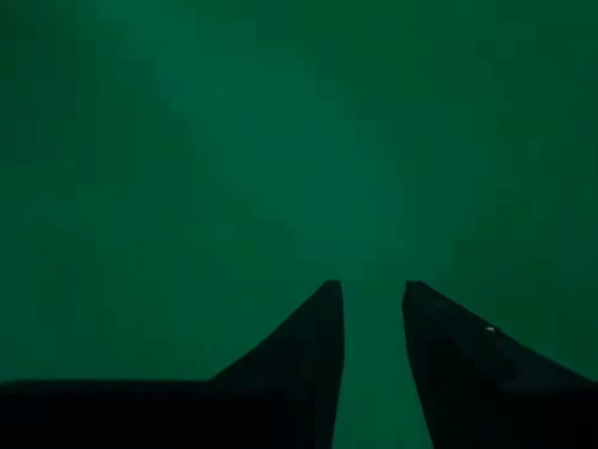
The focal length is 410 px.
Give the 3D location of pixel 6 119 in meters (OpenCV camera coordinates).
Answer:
(-0.232, -0.084, 0.346)

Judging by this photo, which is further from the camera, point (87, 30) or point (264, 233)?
point (87, 30)

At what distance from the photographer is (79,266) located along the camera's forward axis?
0.297 metres

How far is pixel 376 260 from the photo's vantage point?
0.204 meters

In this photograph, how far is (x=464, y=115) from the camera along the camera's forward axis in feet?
0.624

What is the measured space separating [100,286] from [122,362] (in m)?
0.053

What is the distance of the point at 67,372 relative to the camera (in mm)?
293

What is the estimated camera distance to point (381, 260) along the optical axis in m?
0.202

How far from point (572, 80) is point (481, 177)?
58 mm

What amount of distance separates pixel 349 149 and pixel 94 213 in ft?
0.621

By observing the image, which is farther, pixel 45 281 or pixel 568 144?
pixel 45 281

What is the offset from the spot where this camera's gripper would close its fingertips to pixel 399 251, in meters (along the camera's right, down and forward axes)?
(0.029, -0.006, 0.091)

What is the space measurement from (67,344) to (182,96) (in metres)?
0.188

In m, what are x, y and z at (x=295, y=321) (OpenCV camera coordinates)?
(0.000, 0.019, 0.079)

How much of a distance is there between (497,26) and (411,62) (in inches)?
1.71

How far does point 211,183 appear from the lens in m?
0.253

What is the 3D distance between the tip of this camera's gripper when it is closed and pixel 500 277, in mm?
100

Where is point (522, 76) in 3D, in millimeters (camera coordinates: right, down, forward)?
(105, -69, 180)

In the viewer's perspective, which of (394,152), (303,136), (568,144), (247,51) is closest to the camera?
(568,144)

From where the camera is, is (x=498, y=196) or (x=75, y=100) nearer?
(x=498, y=196)

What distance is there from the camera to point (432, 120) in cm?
19.7

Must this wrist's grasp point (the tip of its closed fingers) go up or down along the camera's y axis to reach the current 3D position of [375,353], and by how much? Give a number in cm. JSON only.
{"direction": "down", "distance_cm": 4.6}

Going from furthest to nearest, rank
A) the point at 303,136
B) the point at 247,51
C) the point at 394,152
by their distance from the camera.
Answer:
1. the point at 247,51
2. the point at 303,136
3. the point at 394,152

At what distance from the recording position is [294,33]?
23.6cm

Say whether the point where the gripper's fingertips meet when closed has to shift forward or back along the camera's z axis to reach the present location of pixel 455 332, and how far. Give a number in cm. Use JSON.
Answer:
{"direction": "back", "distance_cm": 3.6}

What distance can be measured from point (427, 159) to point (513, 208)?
0.154 ft

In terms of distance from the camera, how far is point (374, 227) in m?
0.206
